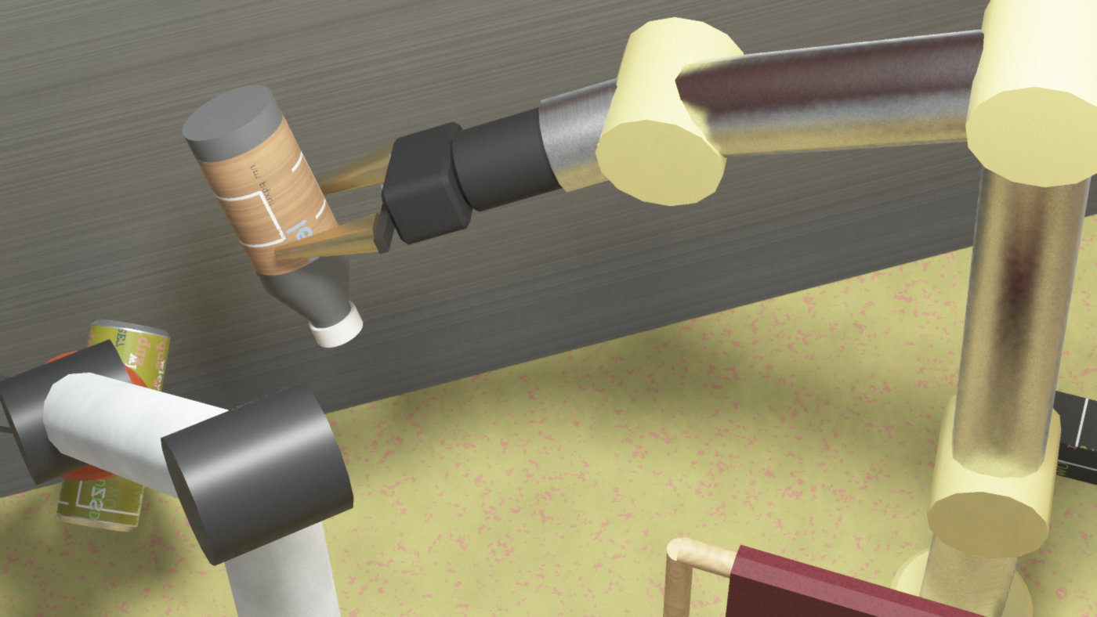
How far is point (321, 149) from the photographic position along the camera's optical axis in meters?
1.584

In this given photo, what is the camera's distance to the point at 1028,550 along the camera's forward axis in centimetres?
145.5

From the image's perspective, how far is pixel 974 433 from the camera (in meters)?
1.400

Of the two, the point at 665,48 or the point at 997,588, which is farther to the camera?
the point at 997,588

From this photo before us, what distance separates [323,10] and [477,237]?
0.273 meters

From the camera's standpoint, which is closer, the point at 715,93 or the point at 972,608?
the point at 715,93

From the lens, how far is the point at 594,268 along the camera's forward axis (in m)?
1.777

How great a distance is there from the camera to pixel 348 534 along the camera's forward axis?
1668 mm

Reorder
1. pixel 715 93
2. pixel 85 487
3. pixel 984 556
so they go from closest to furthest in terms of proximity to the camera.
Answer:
pixel 715 93 < pixel 984 556 < pixel 85 487

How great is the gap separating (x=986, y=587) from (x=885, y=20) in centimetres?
39.6

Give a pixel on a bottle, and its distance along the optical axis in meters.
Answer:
(273,205), 1.392 meters

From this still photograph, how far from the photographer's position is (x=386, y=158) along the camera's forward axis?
4.709 ft

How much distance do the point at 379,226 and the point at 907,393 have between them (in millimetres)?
514

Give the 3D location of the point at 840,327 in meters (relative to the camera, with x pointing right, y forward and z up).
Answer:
(0.212, 1.769, -0.014)

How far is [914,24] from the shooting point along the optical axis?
1.669 meters

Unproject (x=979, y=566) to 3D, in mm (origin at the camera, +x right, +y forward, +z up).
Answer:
(266, 1503, -160)

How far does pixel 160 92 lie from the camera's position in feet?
4.908

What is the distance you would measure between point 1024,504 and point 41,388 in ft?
1.860
